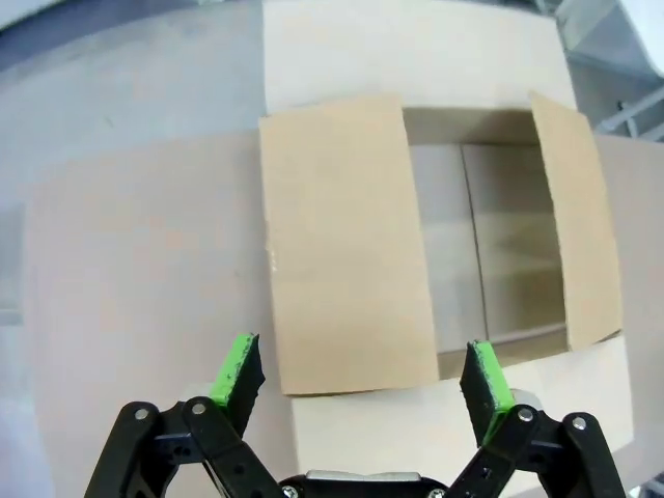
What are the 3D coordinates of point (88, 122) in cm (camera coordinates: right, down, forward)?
(-101.4, -54.5, 126.2)

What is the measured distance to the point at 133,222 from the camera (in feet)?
1.350

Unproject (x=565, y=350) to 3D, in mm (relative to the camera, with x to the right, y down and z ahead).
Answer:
(227, 93, 311)

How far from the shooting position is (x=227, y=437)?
84 millimetres

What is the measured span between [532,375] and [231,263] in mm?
332

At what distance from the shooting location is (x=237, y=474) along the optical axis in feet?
0.240

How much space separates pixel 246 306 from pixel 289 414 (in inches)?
5.12

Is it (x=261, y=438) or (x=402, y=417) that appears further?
(x=261, y=438)

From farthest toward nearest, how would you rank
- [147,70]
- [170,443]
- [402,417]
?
[147,70] > [402,417] > [170,443]

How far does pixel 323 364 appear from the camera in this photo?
0.288m

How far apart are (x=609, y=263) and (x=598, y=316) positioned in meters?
0.063

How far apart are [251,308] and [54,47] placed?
1.945 metres

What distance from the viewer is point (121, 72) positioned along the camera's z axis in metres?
1.301

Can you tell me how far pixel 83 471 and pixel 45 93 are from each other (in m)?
1.710

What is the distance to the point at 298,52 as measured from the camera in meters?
0.319

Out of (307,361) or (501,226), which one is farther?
(501,226)

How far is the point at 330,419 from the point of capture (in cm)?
28.4

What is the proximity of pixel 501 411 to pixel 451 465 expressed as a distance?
0.245m

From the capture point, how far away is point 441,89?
330 millimetres

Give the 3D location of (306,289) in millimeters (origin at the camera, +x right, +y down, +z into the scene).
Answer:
(-21, 28, 298)

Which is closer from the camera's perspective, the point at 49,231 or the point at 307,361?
the point at 307,361

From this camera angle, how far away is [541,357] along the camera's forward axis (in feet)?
1.010

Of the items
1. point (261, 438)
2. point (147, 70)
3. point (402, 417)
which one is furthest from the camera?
point (147, 70)
